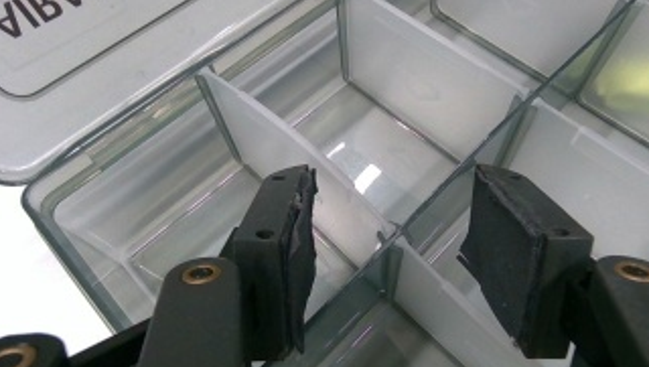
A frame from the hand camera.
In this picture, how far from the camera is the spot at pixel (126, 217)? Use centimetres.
13.6 cm
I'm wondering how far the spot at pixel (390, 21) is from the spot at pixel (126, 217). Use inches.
3.8 in
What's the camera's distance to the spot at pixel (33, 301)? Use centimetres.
13.2 cm
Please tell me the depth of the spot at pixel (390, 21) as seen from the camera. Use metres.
0.122 m
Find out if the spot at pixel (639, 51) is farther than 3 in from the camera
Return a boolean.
true
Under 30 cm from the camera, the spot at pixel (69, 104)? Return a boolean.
true
